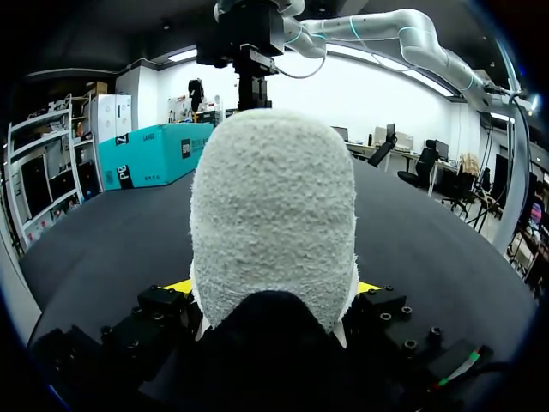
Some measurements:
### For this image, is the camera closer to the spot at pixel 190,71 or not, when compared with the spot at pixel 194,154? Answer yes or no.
No.

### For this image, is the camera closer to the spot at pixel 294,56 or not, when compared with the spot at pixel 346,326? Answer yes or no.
No.

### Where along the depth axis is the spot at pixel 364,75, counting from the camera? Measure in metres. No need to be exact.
2.4m.

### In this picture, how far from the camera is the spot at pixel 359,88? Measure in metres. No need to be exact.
2.6m.

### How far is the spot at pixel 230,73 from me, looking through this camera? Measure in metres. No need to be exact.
2.6m.

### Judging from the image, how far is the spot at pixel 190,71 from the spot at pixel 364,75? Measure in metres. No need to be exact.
3.4m.

